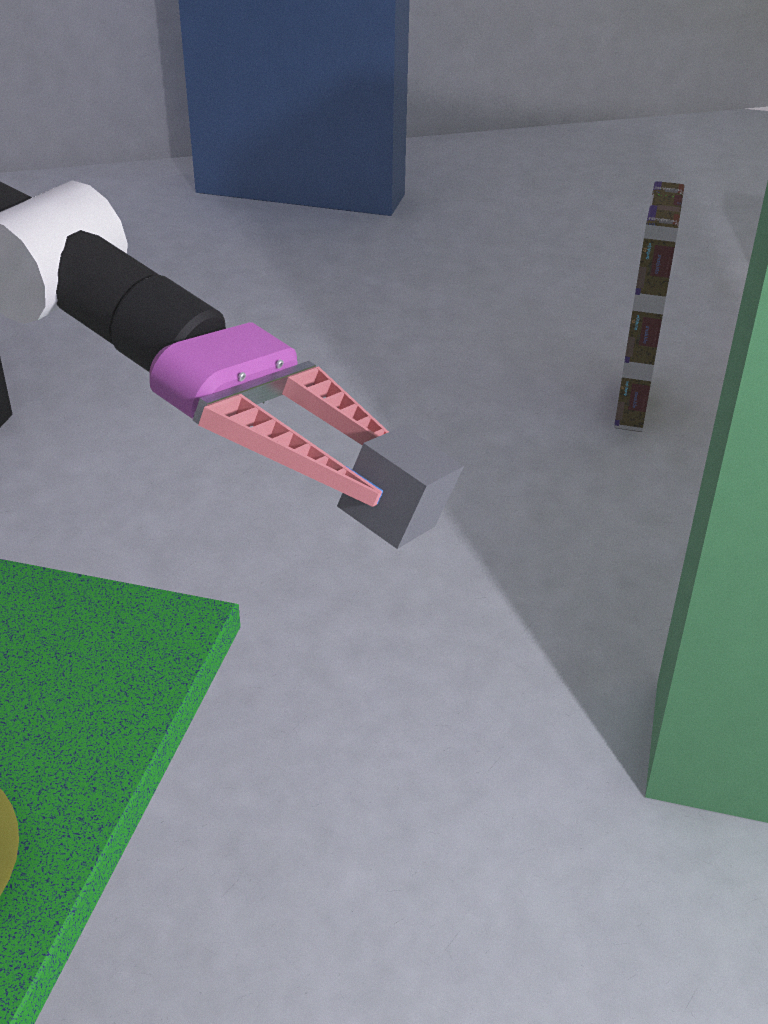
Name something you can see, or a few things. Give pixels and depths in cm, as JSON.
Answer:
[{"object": "cube", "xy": [403, 485], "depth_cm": 56.9}]

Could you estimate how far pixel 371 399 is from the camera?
2.91 m

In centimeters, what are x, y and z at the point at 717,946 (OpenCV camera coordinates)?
(49.0, 63.9, 173.4)

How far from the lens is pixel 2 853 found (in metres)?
0.76

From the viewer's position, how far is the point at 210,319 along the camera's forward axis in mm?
623

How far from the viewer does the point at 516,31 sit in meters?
4.19

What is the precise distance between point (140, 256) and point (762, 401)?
2.46 m

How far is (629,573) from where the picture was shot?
7.865 feet

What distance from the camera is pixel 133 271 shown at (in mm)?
632

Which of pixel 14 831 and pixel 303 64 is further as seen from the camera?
pixel 303 64

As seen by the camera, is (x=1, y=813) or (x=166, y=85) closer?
(x=1, y=813)

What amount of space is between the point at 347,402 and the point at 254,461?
2.07m

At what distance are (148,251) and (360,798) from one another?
84.41 inches

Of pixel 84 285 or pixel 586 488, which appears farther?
pixel 586 488

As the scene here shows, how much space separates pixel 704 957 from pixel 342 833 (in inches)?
22.62

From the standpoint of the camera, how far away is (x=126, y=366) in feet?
9.89

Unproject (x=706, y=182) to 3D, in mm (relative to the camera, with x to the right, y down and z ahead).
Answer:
(1099, -1123, 4022)

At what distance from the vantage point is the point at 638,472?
2.68 m
